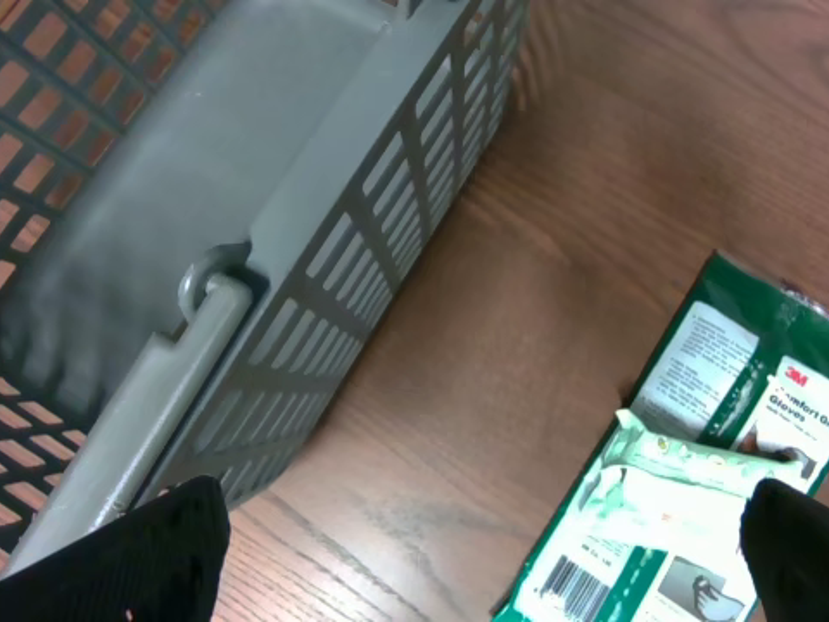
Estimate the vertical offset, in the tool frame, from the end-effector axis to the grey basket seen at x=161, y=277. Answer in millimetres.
80 mm down.
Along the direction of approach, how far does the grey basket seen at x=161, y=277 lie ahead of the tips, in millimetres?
294 mm.
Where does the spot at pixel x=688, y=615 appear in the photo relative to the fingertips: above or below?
Below.
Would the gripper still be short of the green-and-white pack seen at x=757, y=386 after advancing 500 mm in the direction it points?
No.
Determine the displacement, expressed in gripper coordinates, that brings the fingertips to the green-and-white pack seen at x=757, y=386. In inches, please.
7.4 in right; 5.5 in down; 9.8 in forward.
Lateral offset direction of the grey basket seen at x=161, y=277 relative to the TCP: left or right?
Left.
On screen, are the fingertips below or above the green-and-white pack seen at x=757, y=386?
Below.
